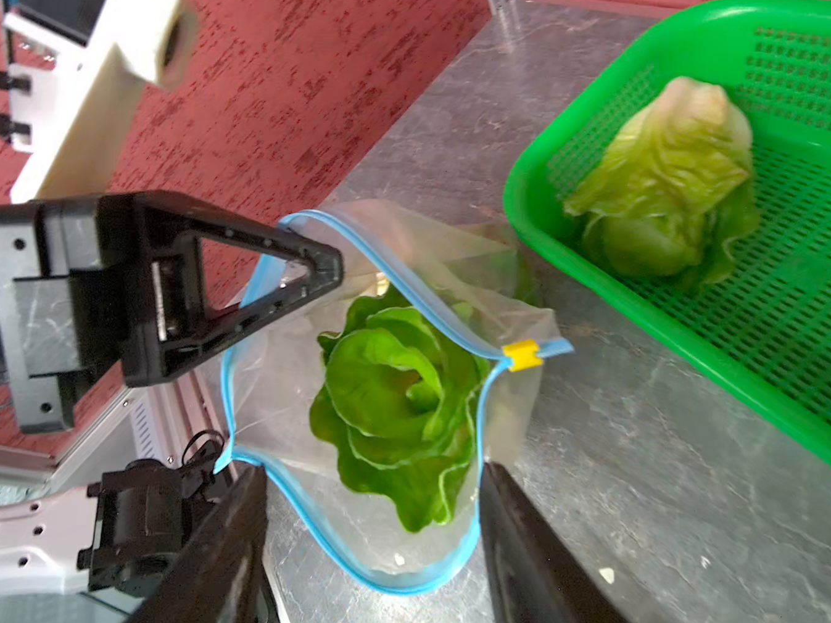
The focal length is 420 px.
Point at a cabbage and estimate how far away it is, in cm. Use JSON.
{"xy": [662, 210], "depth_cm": 27.7}
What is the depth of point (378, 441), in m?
0.214
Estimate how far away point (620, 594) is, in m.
0.282
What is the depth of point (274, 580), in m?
0.402
